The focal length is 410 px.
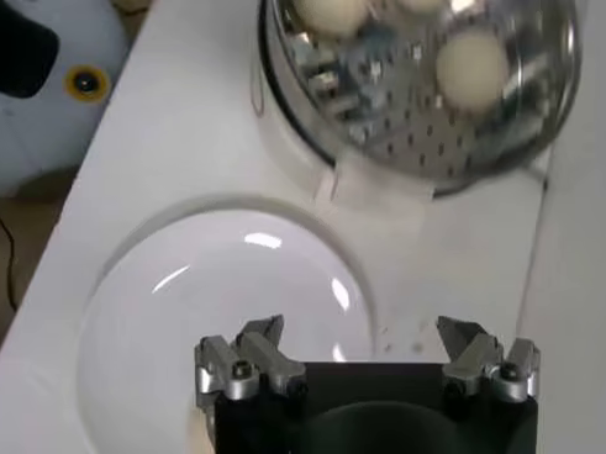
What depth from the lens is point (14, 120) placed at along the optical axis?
91.5 cm

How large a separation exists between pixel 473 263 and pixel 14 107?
3.189 feet

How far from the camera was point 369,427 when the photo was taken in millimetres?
126

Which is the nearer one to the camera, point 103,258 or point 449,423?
point 449,423

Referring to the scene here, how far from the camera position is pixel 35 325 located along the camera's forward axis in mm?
439

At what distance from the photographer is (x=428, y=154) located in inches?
15.38

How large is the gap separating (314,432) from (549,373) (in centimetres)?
49.3

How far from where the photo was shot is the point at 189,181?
1.594 feet

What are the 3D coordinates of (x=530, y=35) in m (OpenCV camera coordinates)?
(0.228, -0.193, 0.382)

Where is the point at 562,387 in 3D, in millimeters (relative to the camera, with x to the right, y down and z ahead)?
(317, 197, 461)

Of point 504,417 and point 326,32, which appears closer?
point 504,417

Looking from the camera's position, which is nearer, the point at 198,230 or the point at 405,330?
the point at 198,230

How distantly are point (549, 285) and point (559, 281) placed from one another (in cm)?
1.9

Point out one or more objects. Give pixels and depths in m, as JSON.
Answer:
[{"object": "plate", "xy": [178, 333], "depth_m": 0.461}]

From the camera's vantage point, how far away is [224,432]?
13.2cm

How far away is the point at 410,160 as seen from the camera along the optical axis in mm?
386

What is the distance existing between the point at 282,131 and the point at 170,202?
0.522ft

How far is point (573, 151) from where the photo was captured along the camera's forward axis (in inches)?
22.45
